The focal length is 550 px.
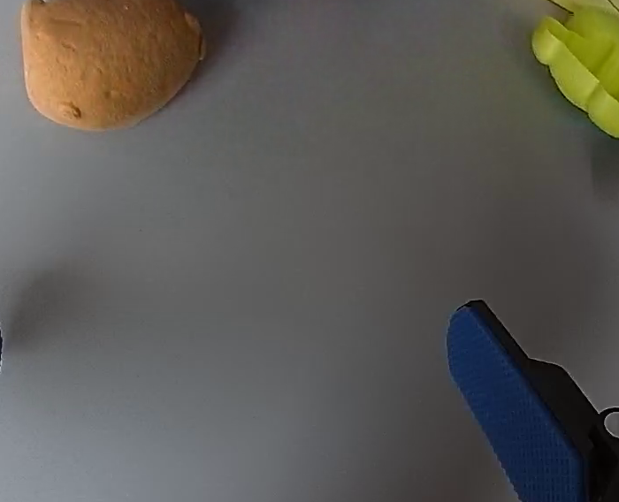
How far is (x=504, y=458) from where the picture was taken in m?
0.091

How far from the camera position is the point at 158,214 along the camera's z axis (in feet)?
0.417

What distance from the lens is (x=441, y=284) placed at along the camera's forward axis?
142mm

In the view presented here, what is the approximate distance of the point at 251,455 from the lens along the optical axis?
119 millimetres

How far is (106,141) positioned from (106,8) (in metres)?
0.035

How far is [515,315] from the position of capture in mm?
146

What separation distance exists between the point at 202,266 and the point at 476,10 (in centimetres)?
13.2

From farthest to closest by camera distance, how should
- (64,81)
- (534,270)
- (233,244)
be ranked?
(534,270)
(233,244)
(64,81)

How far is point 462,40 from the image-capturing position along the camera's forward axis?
0.552 feet

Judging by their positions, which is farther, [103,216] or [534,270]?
[534,270]

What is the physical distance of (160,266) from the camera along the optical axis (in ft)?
0.407

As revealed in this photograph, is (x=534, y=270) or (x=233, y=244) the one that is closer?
(x=233, y=244)

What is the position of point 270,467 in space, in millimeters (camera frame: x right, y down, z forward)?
(-8, 50, 119)

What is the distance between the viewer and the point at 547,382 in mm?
88

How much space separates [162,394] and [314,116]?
3.23 inches

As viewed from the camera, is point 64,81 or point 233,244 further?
point 233,244

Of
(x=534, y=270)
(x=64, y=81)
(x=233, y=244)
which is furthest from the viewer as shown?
(x=534, y=270)

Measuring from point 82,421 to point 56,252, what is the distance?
0.040 metres

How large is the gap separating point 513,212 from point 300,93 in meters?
0.072

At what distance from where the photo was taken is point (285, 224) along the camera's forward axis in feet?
0.442

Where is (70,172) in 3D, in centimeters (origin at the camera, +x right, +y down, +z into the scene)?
(-5.8, -1.8, 12.4)

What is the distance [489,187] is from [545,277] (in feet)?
0.104

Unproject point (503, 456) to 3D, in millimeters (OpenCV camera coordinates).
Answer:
(36, 38, 91)
